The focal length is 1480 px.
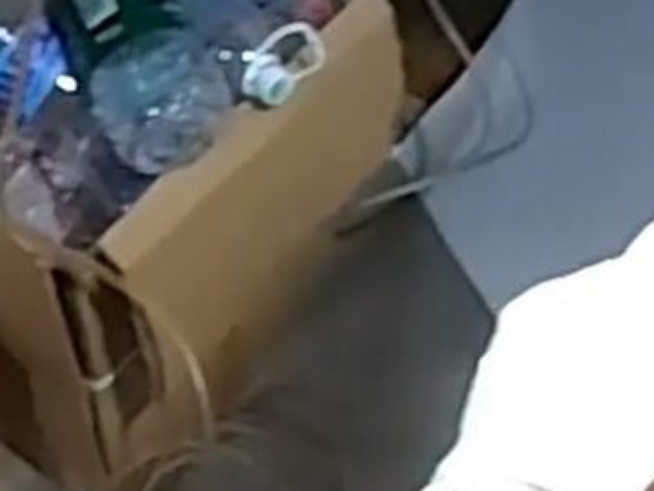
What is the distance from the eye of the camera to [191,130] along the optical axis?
126.9 centimetres

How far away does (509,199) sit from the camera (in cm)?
184.6

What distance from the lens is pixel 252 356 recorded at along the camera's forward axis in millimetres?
1707

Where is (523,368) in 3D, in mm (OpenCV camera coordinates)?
(78, 49, 605)

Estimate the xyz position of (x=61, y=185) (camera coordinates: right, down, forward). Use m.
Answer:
(-0.242, -0.055, 1.335)

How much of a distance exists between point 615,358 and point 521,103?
1.276 m

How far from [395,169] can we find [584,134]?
0.881ft

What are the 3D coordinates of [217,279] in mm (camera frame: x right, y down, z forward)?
(-99, 31, 1324)

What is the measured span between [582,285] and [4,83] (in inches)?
32.49

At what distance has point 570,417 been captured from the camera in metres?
0.587

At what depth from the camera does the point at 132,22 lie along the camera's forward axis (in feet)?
4.132

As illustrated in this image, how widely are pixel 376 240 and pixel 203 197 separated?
656 mm

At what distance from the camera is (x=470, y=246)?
6.135 ft

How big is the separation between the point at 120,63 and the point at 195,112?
3.06 inches

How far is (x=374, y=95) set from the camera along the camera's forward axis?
1.435 meters

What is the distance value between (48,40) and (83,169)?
0.121 m

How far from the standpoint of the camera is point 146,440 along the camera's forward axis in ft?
5.213

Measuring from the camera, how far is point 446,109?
1.948 m
